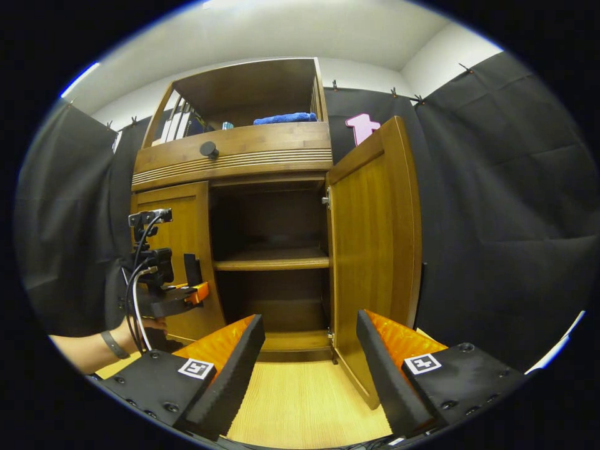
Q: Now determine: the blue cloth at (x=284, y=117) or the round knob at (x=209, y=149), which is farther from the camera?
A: the blue cloth
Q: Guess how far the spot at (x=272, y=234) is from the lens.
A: approx. 81.4 centimetres
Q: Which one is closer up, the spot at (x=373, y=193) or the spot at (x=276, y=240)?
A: the spot at (x=373, y=193)
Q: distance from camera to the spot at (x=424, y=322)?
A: approx. 89.7 centimetres
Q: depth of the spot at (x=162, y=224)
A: approx. 46.6 centimetres
